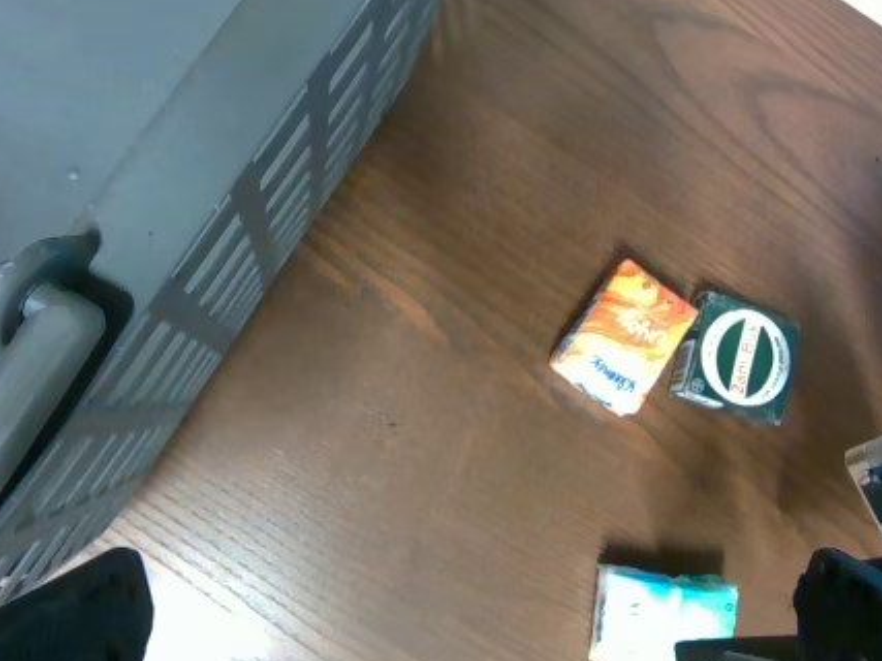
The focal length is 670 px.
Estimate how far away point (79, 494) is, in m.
0.232
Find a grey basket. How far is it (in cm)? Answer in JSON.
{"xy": [189, 147], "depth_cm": 17.5}
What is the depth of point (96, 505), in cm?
26.9
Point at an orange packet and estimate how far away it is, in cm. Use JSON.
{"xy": [616, 350], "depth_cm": 36.9}
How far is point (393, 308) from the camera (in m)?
0.383
